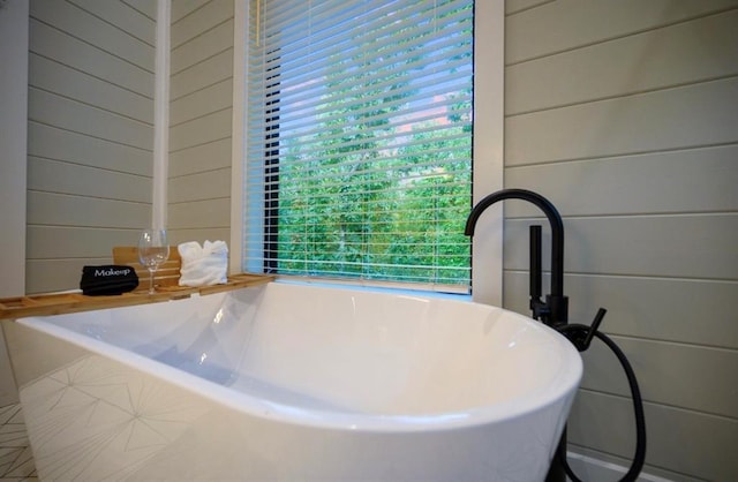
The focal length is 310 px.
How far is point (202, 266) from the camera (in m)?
1.485
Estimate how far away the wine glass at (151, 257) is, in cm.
126.5
